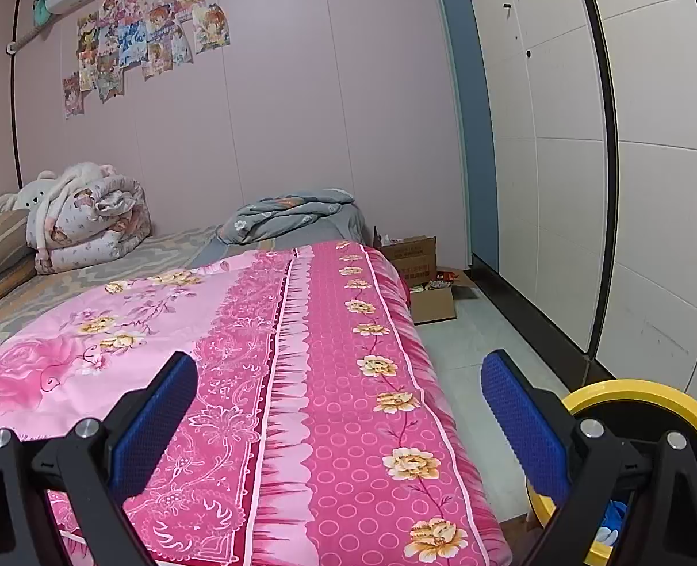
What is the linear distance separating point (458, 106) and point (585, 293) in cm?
124.1

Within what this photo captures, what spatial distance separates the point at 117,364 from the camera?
48.6cm

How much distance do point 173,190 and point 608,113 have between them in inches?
80.15

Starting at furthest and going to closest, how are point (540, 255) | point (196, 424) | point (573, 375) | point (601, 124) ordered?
1. point (540, 255)
2. point (573, 375)
3. point (601, 124)
4. point (196, 424)

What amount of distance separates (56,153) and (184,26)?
1.216 metres

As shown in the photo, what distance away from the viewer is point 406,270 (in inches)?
66.60

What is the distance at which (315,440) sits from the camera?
1.052 ft

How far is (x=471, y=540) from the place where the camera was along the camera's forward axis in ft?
0.683

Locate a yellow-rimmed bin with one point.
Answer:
(684,425)

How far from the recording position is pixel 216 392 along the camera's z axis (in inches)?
16.43

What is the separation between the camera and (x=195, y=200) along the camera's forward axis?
1824 mm

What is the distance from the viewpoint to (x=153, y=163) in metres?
1.730

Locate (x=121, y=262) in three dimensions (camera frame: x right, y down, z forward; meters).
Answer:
(-1.045, -0.074, 1.389)

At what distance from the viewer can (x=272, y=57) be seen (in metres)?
1.543

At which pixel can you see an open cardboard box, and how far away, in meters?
(431, 293), 1.645 meters

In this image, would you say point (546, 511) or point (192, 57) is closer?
point (546, 511)

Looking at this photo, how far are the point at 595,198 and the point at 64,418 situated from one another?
1237 millimetres

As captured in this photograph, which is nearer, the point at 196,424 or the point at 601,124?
the point at 196,424

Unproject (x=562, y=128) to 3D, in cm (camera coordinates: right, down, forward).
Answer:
(65.8, -45.4, 85.9)

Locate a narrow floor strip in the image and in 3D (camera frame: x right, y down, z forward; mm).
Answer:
[477,339], at (567, 254, 1477)
